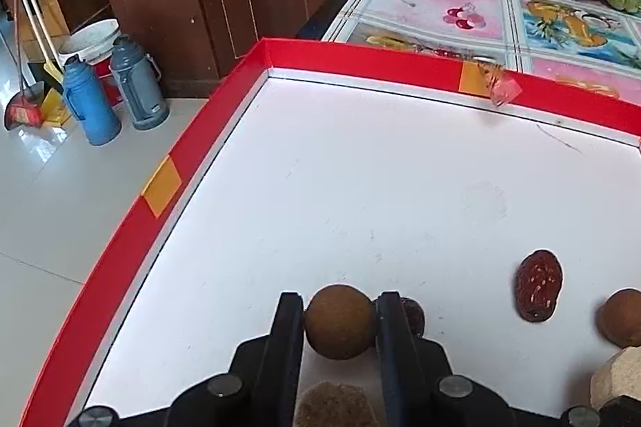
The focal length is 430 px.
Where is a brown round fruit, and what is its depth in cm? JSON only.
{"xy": [339, 313], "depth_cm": 10.8}
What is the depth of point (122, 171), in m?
1.38
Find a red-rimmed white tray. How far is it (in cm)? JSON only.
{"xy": [373, 170], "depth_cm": 21.1}
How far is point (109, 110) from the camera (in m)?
1.45
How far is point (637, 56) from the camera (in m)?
0.31
